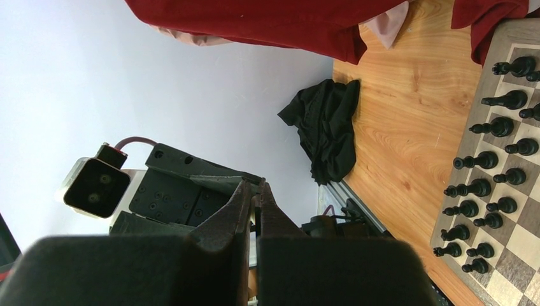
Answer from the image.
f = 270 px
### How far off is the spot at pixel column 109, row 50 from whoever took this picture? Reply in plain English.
The camera is 64.8 centimetres from the spot at pixel column 109, row 50.

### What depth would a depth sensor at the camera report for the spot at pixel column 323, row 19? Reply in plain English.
I'd estimate 33.9 centimetres.

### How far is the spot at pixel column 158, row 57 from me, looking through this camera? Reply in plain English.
67.2 centimetres or so.

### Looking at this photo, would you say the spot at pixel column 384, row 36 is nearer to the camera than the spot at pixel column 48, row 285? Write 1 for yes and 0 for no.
0

